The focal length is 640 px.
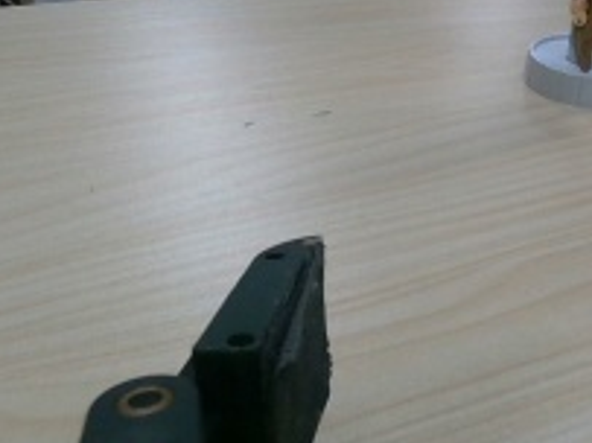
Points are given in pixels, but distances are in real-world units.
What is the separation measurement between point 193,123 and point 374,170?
8.8cm

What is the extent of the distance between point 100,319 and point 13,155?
11.2cm

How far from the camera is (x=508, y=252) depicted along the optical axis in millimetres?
205

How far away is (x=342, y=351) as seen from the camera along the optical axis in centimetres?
17.7

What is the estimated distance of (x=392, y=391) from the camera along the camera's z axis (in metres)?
0.164

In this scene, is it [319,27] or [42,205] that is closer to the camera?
[42,205]

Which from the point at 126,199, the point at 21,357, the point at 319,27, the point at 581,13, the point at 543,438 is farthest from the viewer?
the point at 319,27

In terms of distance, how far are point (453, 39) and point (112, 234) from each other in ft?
0.748

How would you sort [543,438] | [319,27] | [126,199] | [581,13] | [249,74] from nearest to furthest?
1. [543,438]
2. [126,199]
3. [581,13]
4. [249,74]
5. [319,27]

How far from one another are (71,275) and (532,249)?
0.149 metres

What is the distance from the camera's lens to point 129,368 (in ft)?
0.592

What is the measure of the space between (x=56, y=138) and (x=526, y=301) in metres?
0.206

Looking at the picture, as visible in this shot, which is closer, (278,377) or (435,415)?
(278,377)

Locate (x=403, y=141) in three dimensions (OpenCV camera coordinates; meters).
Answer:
(0.047, -0.034, 0.269)

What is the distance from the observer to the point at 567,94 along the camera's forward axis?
0.285m

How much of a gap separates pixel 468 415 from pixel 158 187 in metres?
0.149

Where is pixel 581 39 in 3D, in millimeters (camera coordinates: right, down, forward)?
(134, -87, 281)

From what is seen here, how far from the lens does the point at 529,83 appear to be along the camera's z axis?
0.996 ft

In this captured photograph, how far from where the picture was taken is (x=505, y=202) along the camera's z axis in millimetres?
227

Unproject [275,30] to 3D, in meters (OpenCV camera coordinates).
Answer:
(-0.010, -0.112, 0.382)

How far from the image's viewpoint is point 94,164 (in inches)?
10.59

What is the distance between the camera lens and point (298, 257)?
0.309 feet
